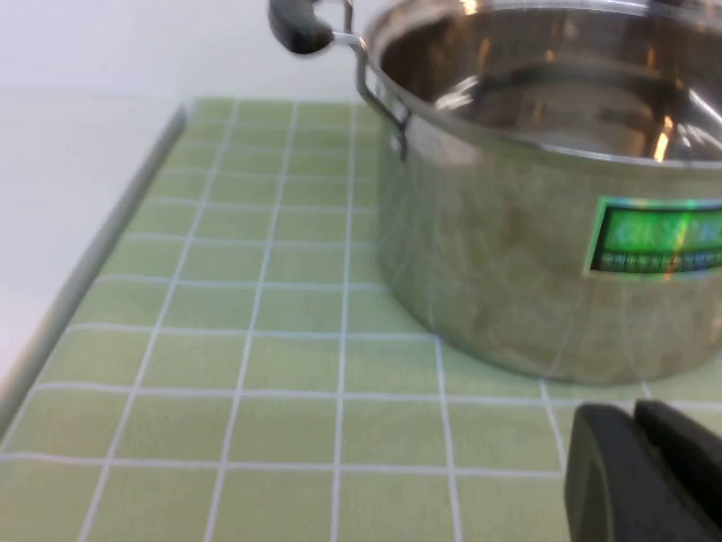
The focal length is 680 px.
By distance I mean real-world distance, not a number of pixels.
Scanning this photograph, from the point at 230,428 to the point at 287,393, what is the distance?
0.03 m

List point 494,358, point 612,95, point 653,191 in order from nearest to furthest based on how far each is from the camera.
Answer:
point 653,191 < point 494,358 < point 612,95

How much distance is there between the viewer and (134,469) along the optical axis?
0.933 ft

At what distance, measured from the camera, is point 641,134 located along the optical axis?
1.435ft

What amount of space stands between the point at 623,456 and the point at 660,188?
7.12 inches

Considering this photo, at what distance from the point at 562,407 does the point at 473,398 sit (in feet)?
0.13

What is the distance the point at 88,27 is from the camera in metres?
0.56

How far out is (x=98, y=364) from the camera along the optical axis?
0.33 m

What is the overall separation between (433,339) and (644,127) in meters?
0.21

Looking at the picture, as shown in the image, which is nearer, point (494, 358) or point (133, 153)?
point (494, 358)

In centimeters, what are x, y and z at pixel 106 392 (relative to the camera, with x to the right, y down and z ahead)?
(-11.6, 5.2, 31.8)

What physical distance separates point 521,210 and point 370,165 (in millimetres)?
238

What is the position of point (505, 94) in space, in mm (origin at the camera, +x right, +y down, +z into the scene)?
(97, -120, 443)

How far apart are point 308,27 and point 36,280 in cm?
22.0

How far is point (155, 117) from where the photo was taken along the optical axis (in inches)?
21.76

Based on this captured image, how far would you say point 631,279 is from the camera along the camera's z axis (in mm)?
278

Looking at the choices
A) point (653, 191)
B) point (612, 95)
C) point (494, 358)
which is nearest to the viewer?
point (653, 191)

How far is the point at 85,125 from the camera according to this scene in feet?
1.76

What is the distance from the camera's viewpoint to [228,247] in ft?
1.35

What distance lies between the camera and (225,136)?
1.732ft

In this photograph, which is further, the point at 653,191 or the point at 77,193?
the point at 77,193

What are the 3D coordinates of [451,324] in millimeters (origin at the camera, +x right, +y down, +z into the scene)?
(47, 22, 334)

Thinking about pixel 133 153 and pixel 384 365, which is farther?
pixel 133 153
